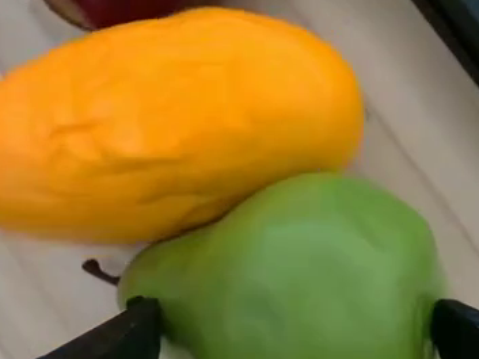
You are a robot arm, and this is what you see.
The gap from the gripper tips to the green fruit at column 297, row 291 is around 1.0 inches.
